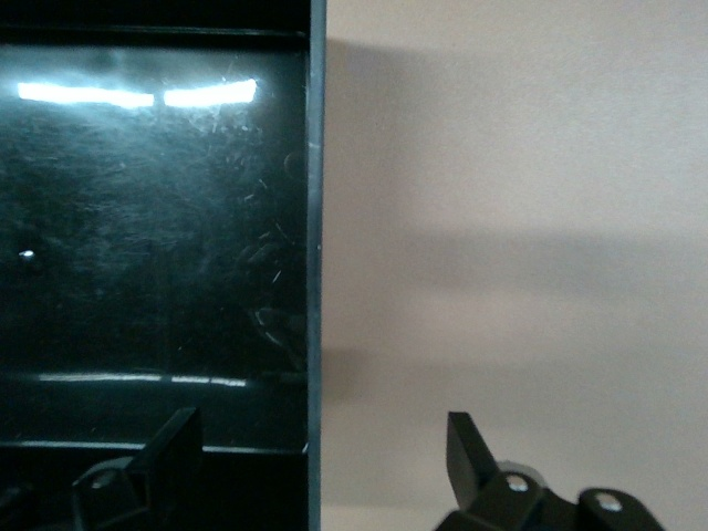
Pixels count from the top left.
Give the along-axis distance from the fingertip plane to the box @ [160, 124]. No need to be exact.
Answer: about 6 cm
Align with the box: left or right?
Answer: left
wrist cam: the box above or below the jaws' center line, how far
No need to be exact.
Answer: up: 12 cm
